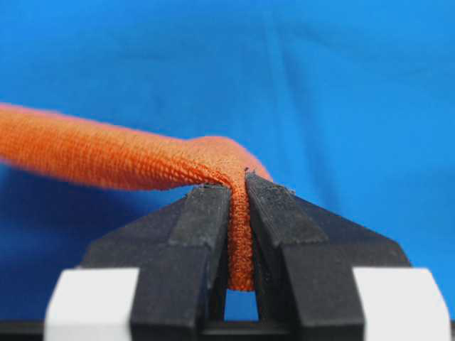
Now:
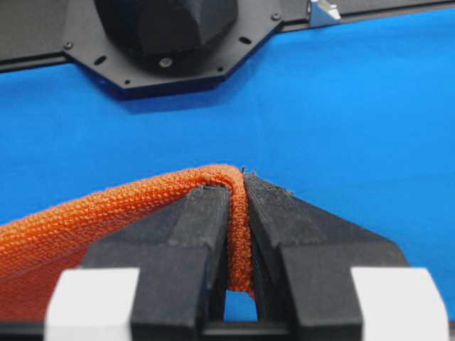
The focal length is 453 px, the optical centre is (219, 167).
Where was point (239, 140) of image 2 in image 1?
out of view
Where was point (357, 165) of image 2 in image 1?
out of view
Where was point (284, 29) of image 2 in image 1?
out of view
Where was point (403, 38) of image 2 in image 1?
out of view
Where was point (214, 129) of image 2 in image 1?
out of view
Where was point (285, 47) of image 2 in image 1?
out of view
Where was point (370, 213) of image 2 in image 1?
[352, 21]
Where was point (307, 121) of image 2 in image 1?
out of view
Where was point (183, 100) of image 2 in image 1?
out of view
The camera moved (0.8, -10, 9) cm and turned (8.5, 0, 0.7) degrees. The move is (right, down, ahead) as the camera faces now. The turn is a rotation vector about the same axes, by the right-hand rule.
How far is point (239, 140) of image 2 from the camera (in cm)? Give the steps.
Match in image 1: out of view, so can't triangulate
Estimated depth ≈ 35.8 cm
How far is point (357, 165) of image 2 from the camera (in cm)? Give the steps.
Match in image 1: out of view, so can't triangulate
Estimated depth ≈ 33.7 cm
